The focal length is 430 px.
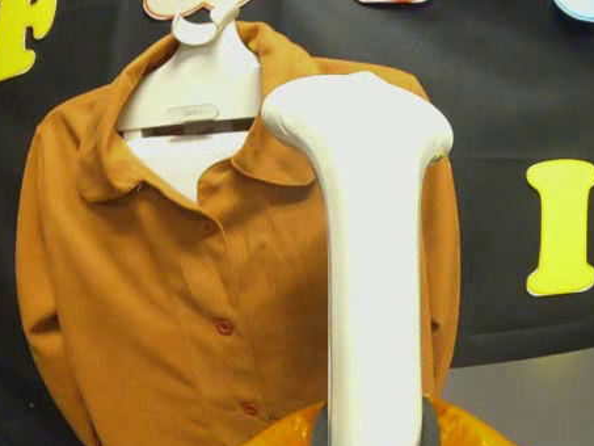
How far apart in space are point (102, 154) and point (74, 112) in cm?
9.9

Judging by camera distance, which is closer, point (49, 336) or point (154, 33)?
point (49, 336)

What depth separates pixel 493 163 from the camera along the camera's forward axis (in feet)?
2.445

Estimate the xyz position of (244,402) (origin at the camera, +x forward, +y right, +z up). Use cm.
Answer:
(37.0, -5.6, -19.0)

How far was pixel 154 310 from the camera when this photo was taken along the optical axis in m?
0.376

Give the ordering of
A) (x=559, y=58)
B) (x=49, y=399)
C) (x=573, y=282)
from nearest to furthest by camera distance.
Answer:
(x=559, y=58), (x=573, y=282), (x=49, y=399)

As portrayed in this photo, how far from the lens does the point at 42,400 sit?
2.731 ft

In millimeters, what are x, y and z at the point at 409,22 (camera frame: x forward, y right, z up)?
(718, 198, 440)

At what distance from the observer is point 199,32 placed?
1.168 ft

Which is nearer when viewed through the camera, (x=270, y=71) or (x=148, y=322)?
(x=270, y=71)

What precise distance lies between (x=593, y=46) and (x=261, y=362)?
904mm

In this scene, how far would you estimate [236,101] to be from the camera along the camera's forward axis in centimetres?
36.1

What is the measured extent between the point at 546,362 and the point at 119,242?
50.5 cm

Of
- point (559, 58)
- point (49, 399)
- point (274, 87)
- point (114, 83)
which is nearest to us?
point (274, 87)

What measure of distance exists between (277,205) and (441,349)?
0.206 m

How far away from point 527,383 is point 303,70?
44.8cm

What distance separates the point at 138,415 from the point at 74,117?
344 millimetres

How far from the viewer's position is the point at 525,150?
2.412 feet

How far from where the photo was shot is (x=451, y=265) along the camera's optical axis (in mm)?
350

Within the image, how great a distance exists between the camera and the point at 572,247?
75.3cm

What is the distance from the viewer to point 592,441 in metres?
0.278

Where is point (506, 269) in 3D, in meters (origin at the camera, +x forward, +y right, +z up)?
(0.773, 0.411, -0.109)

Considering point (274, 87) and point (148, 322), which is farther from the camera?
point (148, 322)
